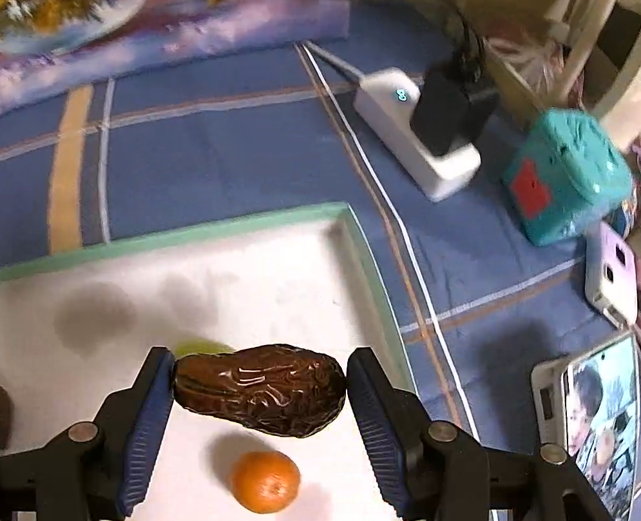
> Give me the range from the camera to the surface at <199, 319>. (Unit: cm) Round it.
22cm.
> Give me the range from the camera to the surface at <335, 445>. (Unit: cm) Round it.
20cm.
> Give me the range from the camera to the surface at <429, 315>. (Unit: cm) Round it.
24cm.
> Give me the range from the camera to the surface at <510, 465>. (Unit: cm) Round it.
7cm.
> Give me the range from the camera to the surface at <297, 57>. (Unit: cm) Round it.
35cm.
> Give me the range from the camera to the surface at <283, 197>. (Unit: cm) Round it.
27cm.
